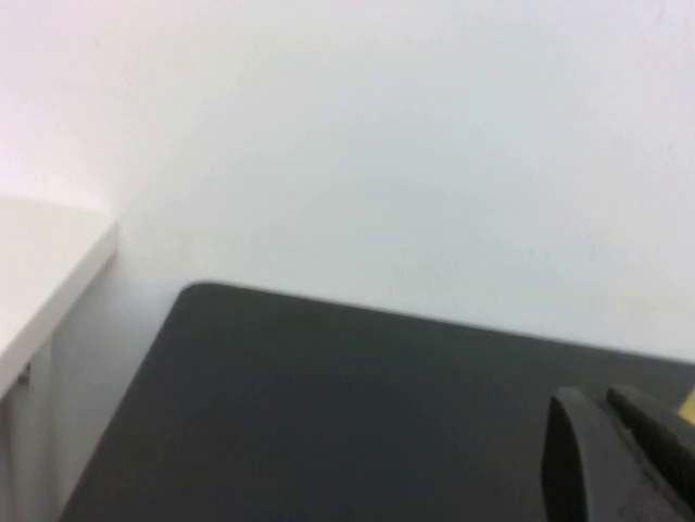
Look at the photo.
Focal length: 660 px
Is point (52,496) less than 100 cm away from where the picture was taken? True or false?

True.

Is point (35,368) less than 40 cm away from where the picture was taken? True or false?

False.

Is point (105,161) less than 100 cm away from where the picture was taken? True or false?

True.

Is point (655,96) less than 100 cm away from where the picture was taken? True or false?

True.

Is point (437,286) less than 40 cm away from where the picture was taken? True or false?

False.

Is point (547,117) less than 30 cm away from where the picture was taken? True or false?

False.

